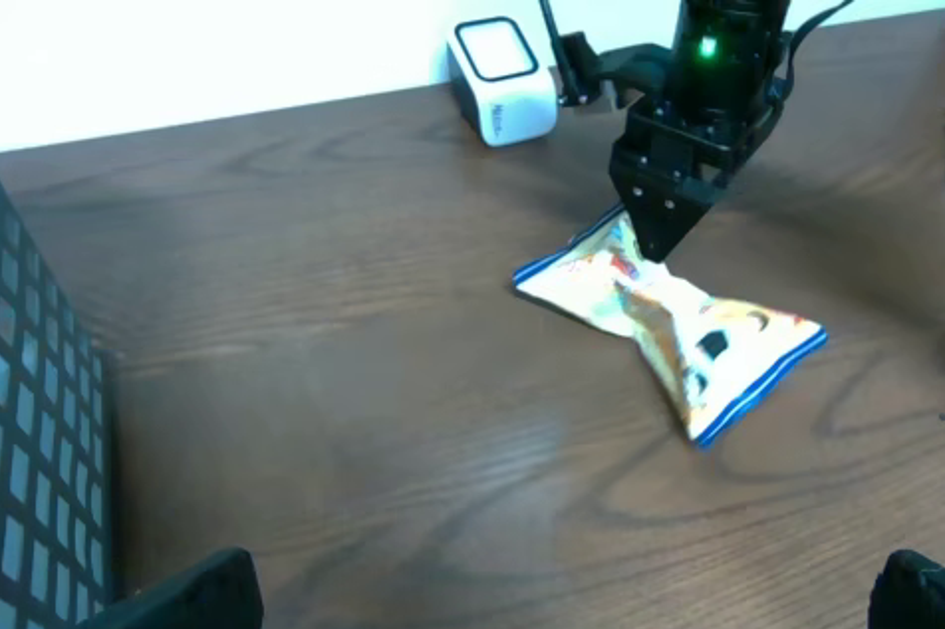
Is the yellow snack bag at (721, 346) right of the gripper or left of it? Right.
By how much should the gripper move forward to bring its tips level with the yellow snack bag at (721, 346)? 38.3 centimeters.
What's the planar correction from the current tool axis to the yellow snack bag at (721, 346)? 12.3 centimeters to the right and 14.0 centimeters down.
